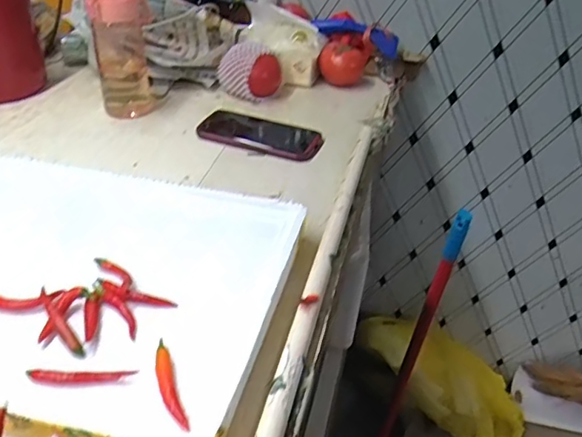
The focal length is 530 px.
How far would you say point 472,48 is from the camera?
3.204ft

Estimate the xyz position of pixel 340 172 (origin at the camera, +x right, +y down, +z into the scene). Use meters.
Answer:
(0.062, -0.056, 0.657)

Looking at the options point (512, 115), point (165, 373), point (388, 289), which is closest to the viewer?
point (165, 373)

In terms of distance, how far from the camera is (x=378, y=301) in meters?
1.335

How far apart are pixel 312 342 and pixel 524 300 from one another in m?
0.982

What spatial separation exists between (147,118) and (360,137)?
1.053 feet

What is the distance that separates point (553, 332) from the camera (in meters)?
1.306

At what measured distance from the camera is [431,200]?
1178mm

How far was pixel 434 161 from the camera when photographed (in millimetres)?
1118

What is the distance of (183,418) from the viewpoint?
1.200ft

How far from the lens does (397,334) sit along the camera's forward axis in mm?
1208

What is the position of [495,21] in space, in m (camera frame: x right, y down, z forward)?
(0.359, -0.345, 0.935)

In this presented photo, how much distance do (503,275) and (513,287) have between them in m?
0.048

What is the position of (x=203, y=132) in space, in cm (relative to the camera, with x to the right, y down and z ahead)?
(-12.3, -12.1, 74.8)

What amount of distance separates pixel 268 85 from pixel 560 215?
706 millimetres

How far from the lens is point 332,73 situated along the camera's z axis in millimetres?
895

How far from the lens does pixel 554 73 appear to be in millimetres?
994

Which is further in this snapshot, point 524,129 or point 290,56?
point 524,129

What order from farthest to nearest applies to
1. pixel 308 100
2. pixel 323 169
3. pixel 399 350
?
pixel 399 350, pixel 308 100, pixel 323 169

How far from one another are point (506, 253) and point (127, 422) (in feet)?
3.382

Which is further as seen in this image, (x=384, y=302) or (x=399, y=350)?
(x=384, y=302)

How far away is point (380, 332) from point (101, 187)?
2.661 feet

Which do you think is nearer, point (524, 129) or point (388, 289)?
point (524, 129)
